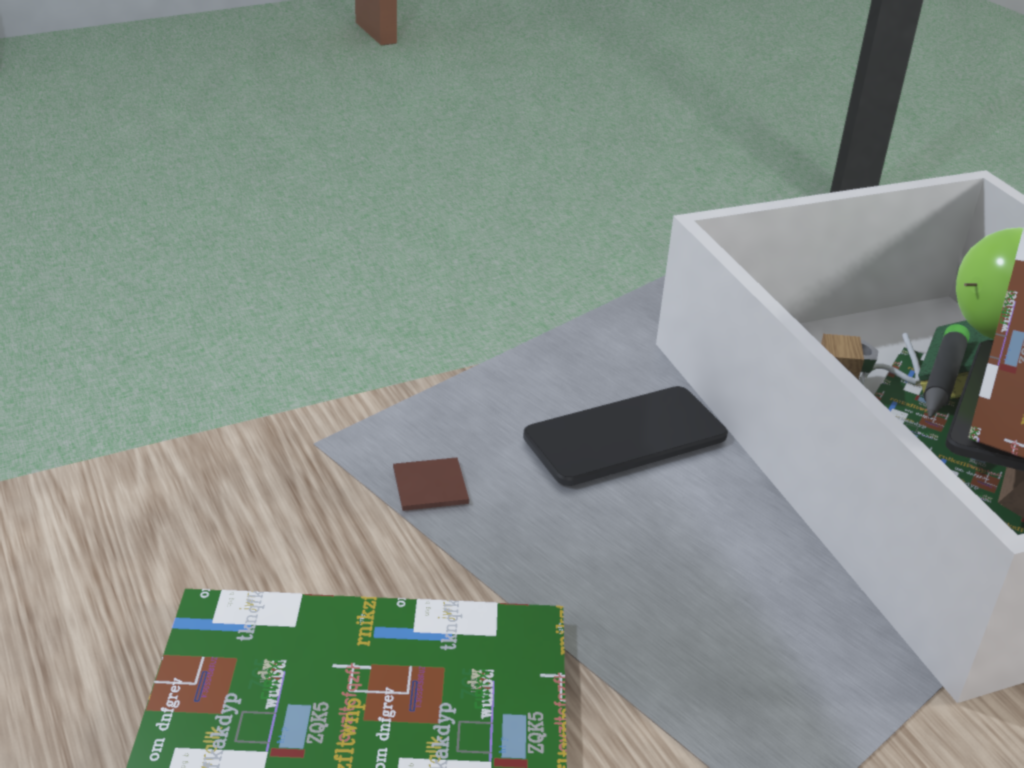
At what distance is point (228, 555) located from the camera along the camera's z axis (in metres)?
0.803

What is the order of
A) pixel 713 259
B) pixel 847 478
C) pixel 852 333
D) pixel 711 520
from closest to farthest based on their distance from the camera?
pixel 847 478 → pixel 711 520 → pixel 713 259 → pixel 852 333

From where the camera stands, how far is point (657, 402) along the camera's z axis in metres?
0.947

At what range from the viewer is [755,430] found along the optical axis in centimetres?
89.7

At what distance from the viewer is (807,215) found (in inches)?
39.13

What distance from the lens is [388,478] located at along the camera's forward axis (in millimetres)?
872

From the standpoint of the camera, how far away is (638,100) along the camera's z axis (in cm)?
363.1

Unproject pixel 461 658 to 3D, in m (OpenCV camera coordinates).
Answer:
(-0.030, 0.161, 0.723)

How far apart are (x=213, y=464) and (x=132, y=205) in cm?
224.7

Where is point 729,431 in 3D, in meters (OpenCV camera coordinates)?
(0.165, 0.036, 0.935)

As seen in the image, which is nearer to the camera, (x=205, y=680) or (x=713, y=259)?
(x=205, y=680)

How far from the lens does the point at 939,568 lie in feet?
2.369

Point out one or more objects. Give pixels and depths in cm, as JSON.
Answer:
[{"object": "marker", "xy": [946, 368], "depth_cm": 90.2}, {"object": "tile", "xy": [430, 484], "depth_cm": 86.2}]

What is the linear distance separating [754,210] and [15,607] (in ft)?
1.991

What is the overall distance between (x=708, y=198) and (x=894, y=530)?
2451mm

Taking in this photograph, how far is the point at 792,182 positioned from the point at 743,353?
96.61 inches

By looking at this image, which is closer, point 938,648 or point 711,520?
point 938,648

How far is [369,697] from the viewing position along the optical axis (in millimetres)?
697
